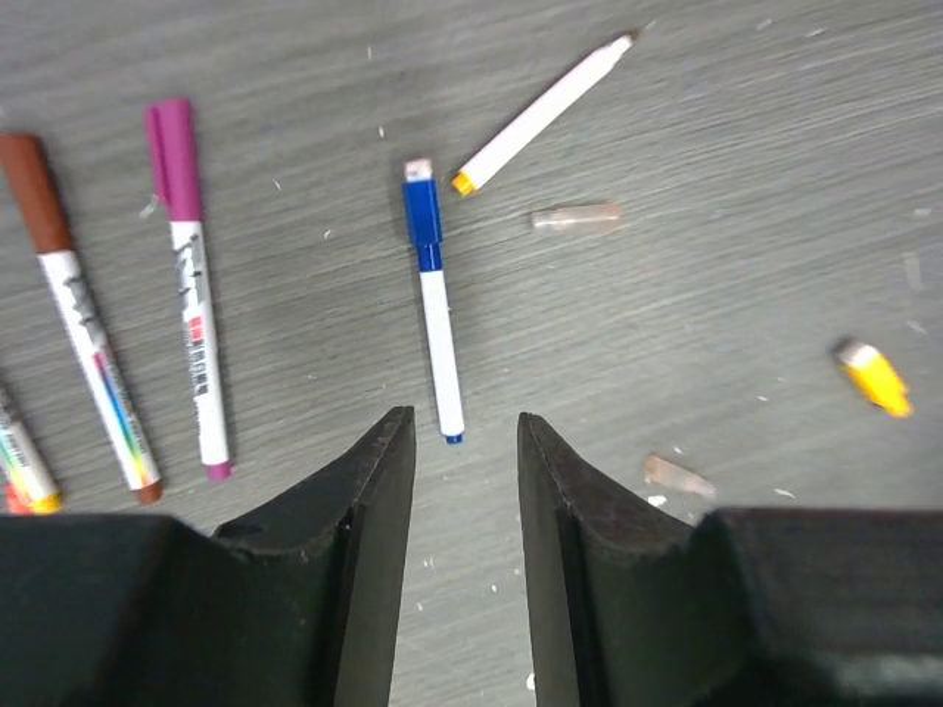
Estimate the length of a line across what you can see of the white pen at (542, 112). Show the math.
True span ≈ 8.9 cm
Edges: (457, 189), (633, 31)
Apparent span = √((633 - 457)² + (189 - 31)²) = 237 px
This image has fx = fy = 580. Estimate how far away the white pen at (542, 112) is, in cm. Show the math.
Distance from the camera = focal length · true span / apparent span = 580 · 8.9 / 237 = 21.8 cm
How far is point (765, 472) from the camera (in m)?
0.266
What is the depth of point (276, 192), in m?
0.213
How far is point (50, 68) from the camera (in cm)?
19.5
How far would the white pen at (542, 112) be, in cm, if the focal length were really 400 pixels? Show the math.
Distance from the camera = focal length · true span / apparent span = 400 · 8.9 / 237 = 15.0 cm
